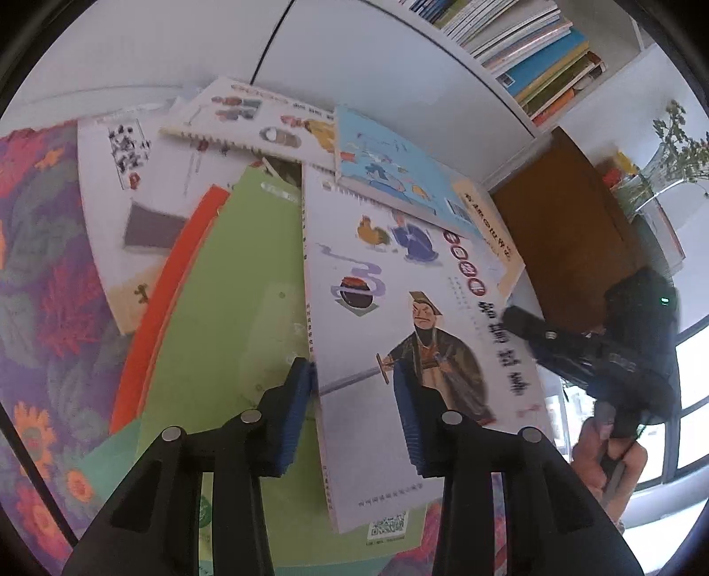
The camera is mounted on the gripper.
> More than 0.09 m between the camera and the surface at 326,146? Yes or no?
yes
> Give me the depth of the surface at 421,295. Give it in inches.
7.7 in
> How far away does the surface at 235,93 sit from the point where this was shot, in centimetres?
20.7 cm
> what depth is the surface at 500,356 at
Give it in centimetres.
20.1 cm
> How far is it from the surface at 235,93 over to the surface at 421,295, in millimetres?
272 mm
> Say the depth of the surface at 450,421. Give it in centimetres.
7.5 cm
